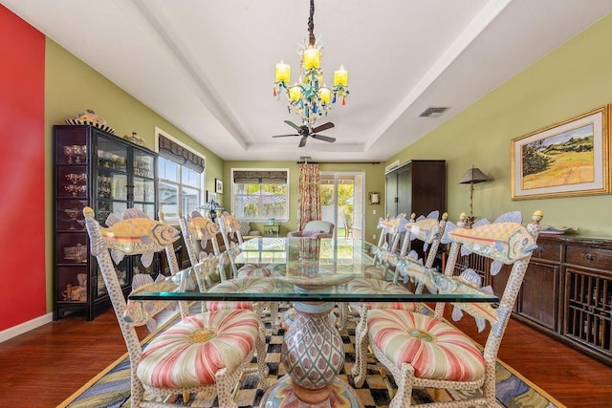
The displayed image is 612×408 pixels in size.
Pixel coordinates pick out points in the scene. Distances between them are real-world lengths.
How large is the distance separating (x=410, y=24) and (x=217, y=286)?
2.54 metres

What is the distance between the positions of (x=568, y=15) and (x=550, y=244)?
5.71 feet

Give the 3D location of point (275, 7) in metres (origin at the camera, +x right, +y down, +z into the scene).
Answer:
(-0.24, -1.57, 2.01)

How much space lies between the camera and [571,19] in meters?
1.91

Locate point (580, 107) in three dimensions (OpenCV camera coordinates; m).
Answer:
(2.25, -0.79, 2.07)

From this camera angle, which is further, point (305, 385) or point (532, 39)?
point (532, 39)

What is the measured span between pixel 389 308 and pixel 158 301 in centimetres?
126

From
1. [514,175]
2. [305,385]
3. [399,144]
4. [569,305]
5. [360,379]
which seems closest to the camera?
[305,385]

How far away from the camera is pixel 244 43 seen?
2.44 metres

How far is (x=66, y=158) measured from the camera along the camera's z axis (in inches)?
89.7

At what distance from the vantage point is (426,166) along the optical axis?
4.04 metres

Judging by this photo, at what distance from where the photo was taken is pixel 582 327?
186 centimetres

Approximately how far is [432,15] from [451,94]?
1271 millimetres

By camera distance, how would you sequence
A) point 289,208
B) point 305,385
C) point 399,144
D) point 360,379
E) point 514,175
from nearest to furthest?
point 305,385, point 360,379, point 514,175, point 399,144, point 289,208

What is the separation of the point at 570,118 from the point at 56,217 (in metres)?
4.53

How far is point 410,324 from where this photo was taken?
4.17ft

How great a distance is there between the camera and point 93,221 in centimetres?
97

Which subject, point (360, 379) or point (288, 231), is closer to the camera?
point (360, 379)

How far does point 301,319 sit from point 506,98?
10.7 ft

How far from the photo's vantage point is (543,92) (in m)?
2.40

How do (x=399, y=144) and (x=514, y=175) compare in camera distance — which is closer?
(x=514, y=175)

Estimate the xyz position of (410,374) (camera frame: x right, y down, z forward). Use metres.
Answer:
(0.40, 0.64, 0.95)

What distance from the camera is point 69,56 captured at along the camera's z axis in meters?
2.38
